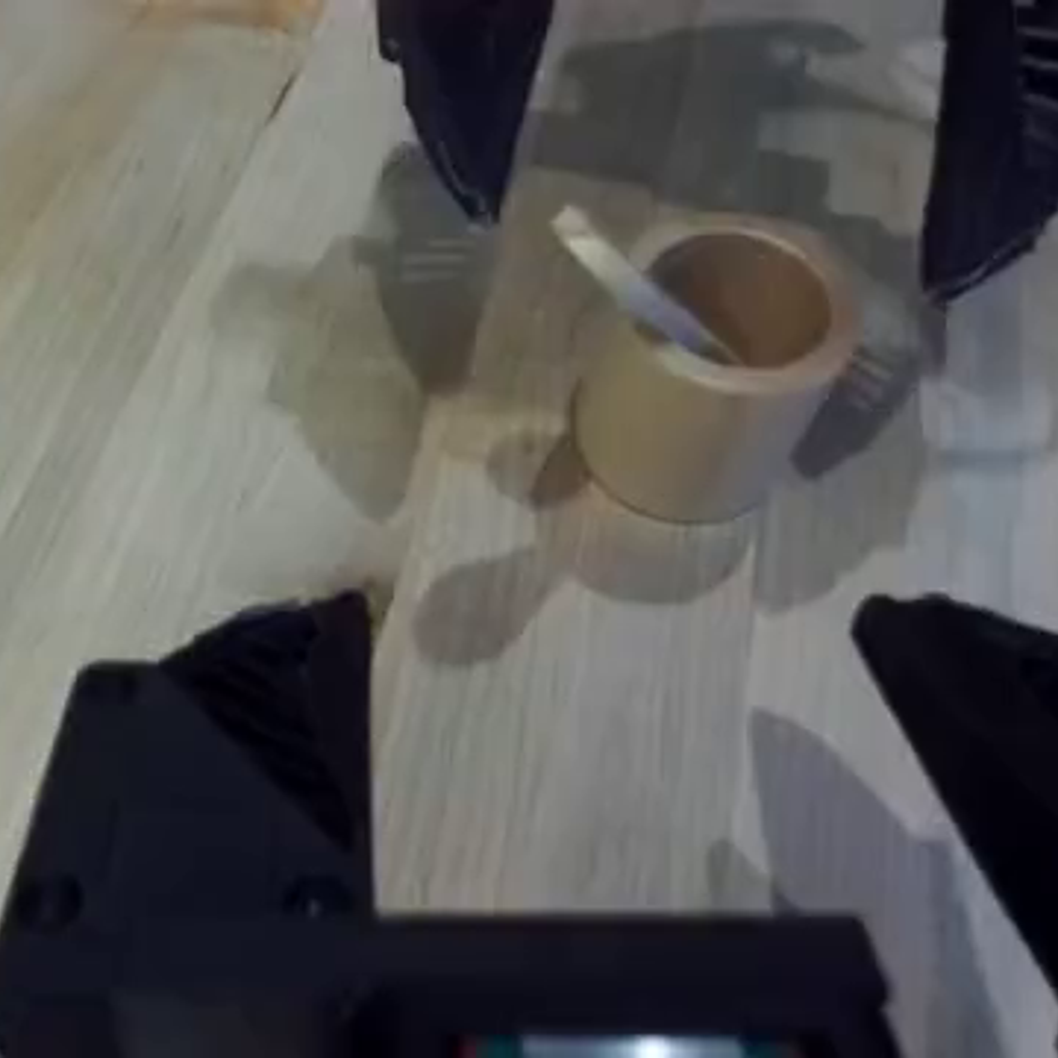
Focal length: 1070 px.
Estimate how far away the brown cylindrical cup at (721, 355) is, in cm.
26.7
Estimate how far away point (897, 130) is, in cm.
37.3
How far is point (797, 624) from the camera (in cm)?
27.7
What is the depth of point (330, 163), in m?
0.363
